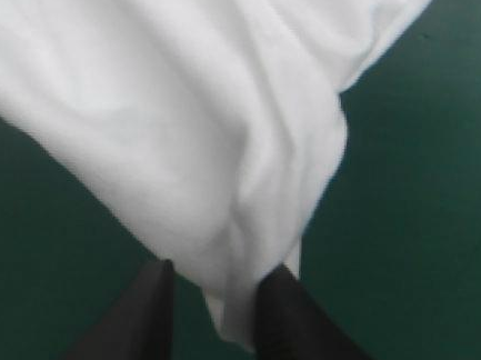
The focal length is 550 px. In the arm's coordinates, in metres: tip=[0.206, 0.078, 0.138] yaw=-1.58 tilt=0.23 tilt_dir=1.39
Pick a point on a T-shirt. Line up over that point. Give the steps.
T-shirt: pixel (132, 83)
Spot straight below the gripper: (254, 195)
Offset right in the picture ≈ -0.032 m
Offset up in the picture ≈ 0.040 m
Picture right, in the arm's axes = (cos(yaw), sin(yaw)) = (cos(-1.58), sin(-1.58)) = (-0.009, -1.000)
Picture up, in the arm's axes = (-sin(yaw), cos(yaw)) = (1.000, -0.009)
Move = offset right · picture right + offset up · picture up = -0.032 · (-0.009, -1.000) + 0.040 · (1.000, -0.009) = (0.040, 0.032) m
Goal = tip + move = (0.206, 0.078) + (0.040, 0.032) = (0.246, 0.110) m
Distance to move = √(0.040² + 0.032²) = 0.051 m
Lined up already (within 0.02 m)? 0.051 ≥ 0.02, so no
